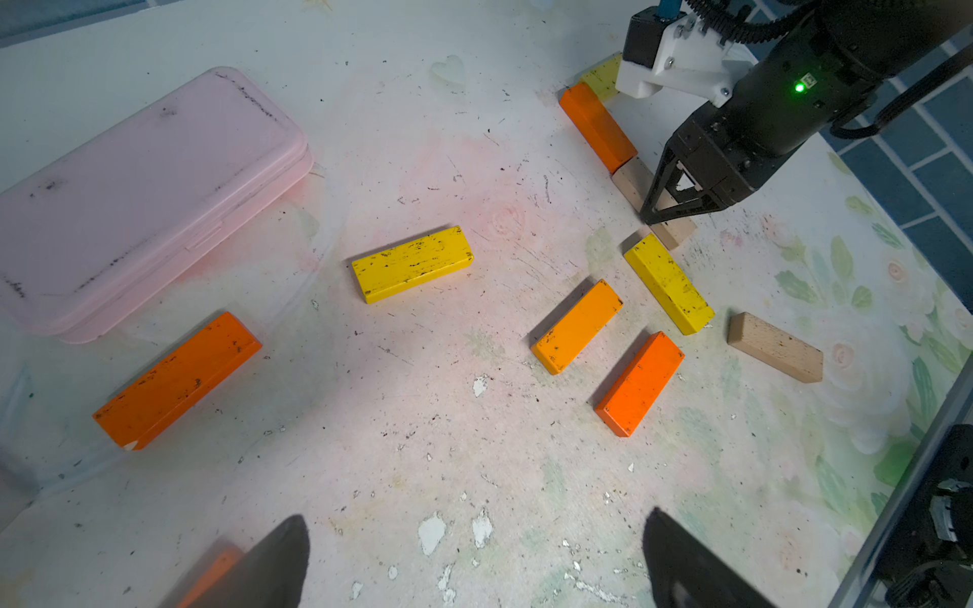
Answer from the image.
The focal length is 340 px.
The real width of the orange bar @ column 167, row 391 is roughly 3.2 cm.
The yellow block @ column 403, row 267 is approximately 3.2 cm in width.
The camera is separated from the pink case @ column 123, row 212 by 21.2 cm.
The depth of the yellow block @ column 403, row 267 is 25.7 cm.
